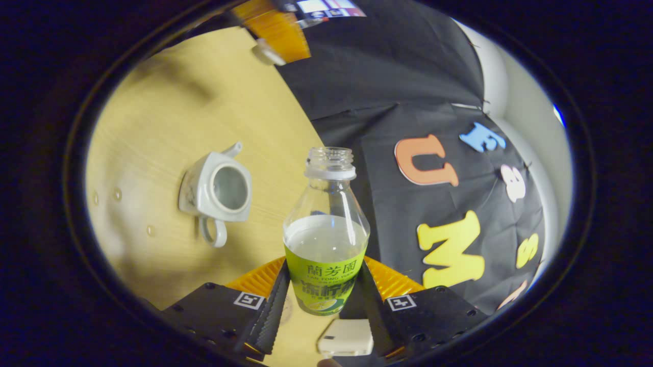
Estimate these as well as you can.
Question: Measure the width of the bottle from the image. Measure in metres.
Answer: 0.054 m

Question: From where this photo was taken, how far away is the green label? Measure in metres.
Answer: 0.100 m

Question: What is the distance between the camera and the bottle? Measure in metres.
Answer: 0.094 m

